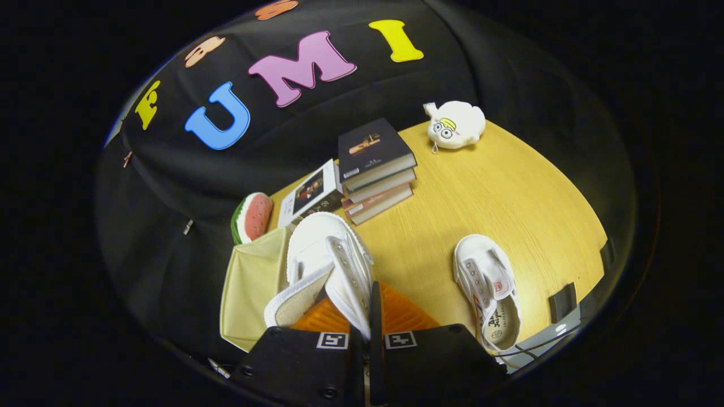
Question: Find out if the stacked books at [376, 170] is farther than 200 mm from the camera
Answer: yes

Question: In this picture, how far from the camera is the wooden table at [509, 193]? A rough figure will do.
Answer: 31 cm

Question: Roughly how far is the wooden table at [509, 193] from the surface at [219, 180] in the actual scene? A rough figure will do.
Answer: 114 cm

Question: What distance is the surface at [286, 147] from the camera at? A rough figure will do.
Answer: 72 cm

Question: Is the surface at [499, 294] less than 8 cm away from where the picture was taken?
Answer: no

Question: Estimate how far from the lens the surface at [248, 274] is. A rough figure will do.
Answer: 36 cm

